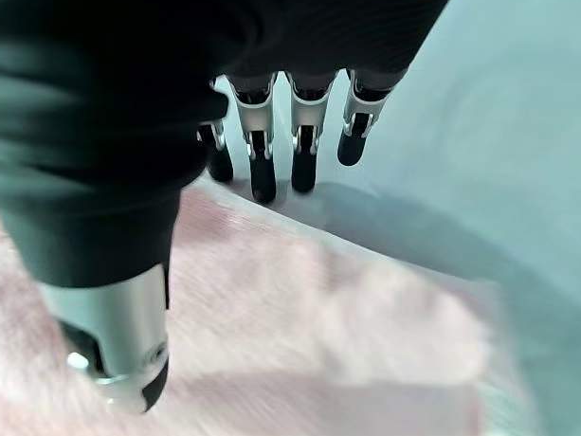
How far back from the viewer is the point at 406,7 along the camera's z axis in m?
0.07

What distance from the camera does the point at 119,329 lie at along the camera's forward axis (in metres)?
0.07

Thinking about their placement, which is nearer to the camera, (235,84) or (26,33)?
(26,33)

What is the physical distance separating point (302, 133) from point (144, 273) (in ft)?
0.41

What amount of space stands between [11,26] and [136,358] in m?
0.07

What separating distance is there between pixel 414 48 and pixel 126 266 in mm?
92

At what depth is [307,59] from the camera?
82 millimetres

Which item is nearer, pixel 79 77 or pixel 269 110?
pixel 79 77

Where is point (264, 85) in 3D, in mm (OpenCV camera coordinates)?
(-11, -57, 132)

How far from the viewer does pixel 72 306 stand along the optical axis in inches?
2.41

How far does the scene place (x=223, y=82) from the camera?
0.20 m

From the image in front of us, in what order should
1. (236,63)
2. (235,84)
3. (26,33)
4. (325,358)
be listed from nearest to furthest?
(26,33) → (236,63) → (235,84) → (325,358)

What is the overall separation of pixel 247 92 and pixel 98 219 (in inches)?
4.07

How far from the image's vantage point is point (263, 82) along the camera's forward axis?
12.8 centimetres

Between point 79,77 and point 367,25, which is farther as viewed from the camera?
point 367,25

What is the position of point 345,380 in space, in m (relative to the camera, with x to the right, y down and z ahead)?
(0.027, 0.081, 0.147)

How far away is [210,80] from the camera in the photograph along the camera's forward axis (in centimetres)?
6.1

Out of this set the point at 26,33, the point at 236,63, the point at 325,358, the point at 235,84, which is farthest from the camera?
the point at 325,358

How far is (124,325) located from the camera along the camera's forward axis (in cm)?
6.8

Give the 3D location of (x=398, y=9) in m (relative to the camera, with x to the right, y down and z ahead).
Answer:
(0.024, -0.047, 0.070)

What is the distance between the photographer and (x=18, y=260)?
13.3cm

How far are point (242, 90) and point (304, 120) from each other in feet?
0.13
